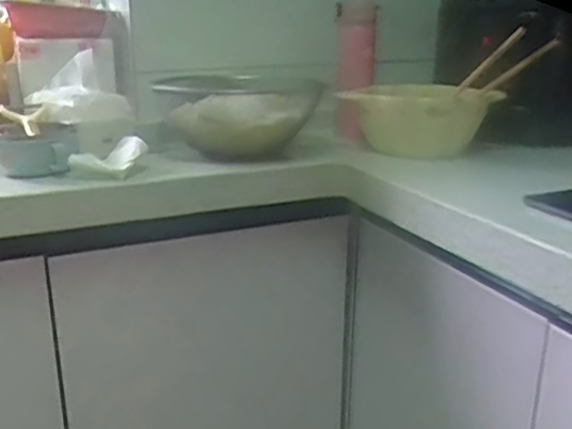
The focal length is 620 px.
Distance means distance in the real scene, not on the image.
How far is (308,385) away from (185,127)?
48.9 cm

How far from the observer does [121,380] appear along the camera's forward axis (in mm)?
1007

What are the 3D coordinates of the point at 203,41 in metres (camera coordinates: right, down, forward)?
(-0.154, -0.322, 1.143)

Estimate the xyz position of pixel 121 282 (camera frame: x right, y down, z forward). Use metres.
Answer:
(-0.251, 0.103, 0.933)

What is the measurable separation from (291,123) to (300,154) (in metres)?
0.24

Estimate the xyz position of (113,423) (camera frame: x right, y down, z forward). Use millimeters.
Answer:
(-288, 349, 1022)

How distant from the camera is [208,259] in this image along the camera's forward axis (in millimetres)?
911

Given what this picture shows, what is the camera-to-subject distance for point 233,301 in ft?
3.18

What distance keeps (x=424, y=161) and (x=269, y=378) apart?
43.4cm

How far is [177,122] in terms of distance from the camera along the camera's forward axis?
814 millimetres

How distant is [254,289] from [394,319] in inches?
8.58

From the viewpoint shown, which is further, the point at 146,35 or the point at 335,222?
the point at 146,35

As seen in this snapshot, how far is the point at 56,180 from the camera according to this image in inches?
28.31

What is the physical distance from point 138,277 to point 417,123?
0.47m

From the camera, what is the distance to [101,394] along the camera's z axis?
100.0 centimetres

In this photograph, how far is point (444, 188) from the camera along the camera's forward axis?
94.8 centimetres

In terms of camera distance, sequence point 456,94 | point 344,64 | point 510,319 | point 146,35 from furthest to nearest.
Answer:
1. point 146,35
2. point 344,64
3. point 456,94
4. point 510,319

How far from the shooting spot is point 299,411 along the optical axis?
1050mm

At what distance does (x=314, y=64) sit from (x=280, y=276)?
0.34m

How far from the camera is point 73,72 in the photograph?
0.85 meters

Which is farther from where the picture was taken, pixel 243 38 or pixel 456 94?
pixel 243 38

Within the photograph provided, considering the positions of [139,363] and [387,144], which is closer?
[387,144]

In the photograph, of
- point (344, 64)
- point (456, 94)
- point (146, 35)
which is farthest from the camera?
point (146, 35)
